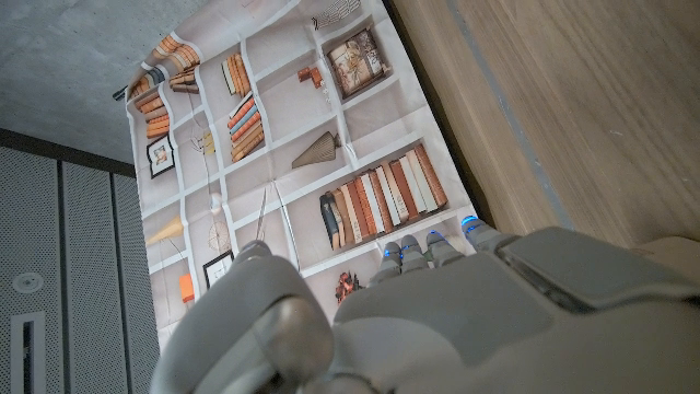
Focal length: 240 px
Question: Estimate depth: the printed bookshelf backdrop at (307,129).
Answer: 60.8 cm.

